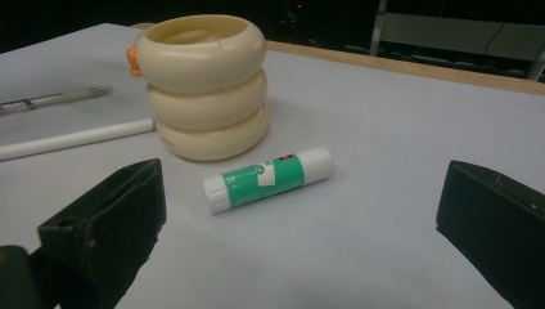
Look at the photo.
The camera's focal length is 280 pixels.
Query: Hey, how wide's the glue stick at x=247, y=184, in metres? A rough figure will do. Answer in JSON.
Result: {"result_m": 0.02}
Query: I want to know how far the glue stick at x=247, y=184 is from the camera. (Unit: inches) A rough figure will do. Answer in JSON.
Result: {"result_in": 8}
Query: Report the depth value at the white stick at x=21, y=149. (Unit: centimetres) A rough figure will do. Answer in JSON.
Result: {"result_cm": 25}
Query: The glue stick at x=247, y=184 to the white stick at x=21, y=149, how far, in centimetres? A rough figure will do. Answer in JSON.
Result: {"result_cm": 22}
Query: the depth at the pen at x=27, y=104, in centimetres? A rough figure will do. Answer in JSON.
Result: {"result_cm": 32}
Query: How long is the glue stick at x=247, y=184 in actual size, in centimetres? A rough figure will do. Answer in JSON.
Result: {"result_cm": 9}
